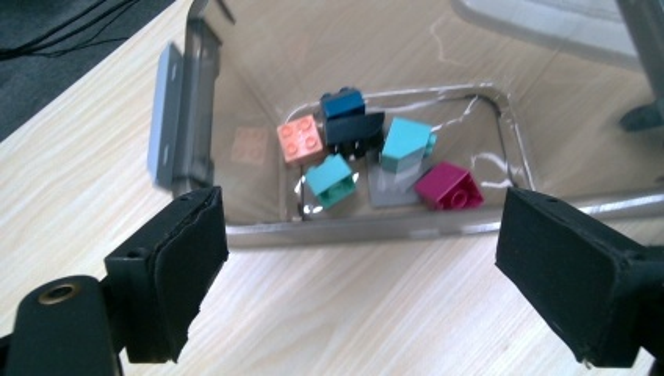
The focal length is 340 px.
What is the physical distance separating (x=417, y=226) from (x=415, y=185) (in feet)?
0.418

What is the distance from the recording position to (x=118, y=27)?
1.262 meters

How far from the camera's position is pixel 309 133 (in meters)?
0.274

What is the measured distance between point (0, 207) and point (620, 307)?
455 mm

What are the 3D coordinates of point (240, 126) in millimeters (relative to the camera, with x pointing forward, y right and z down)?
(223, -60, -41)

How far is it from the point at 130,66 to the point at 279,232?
320 mm

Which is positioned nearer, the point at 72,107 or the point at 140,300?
the point at 140,300

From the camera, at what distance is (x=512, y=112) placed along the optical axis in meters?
0.283

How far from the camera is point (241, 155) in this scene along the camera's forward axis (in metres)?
0.220

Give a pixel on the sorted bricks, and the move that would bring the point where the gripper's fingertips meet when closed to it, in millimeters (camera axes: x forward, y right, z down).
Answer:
(403, 144), offset (135, 43, -39)

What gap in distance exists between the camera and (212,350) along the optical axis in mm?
258

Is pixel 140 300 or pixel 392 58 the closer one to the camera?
pixel 140 300

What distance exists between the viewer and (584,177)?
0.259 meters

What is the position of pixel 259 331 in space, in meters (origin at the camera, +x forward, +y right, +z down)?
(0.258, -0.055, 0.109)

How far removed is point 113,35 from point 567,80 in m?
1.479

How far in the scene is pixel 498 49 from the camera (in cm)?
30.2

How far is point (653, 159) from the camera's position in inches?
10.11

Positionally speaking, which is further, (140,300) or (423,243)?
(423,243)
